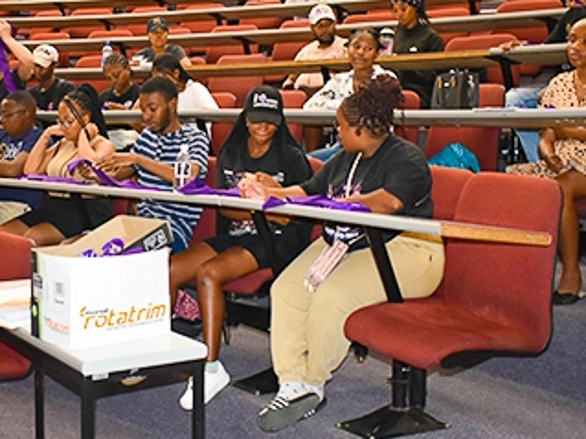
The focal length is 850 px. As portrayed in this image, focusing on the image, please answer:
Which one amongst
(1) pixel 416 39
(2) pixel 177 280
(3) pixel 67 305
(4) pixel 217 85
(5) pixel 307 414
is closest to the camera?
(3) pixel 67 305

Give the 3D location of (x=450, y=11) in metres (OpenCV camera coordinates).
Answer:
(1.08, -1.44, 5.96)

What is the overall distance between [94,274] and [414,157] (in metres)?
1.27

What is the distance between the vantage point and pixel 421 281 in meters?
2.69

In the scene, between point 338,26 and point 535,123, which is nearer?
point 535,123

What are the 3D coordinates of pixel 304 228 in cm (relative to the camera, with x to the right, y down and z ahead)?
(4, 3, 309)

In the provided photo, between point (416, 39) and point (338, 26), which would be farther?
point (338, 26)

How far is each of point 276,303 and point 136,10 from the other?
6597 mm

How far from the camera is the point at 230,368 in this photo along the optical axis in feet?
9.92

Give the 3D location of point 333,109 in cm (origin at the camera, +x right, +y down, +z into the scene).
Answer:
(19, -52, 403)

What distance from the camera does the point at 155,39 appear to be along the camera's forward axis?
5.67 meters

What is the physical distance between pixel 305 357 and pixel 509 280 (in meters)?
0.64

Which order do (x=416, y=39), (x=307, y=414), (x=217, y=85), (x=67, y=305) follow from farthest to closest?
(x=217, y=85) → (x=416, y=39) → (x=307, y=414) → (x=67, y=305)

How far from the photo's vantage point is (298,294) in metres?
2.65

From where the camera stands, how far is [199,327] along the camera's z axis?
3.29 meters

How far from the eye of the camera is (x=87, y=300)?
1.81 m

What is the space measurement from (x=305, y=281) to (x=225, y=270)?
15.9 inches

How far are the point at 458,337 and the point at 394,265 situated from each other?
427mm

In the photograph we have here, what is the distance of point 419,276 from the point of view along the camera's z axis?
2678 millimetres

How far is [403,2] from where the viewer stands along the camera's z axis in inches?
184

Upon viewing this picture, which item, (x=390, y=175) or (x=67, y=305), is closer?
(x=67, y=305)

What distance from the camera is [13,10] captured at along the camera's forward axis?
9150mm

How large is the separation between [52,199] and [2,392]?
1.03 meters
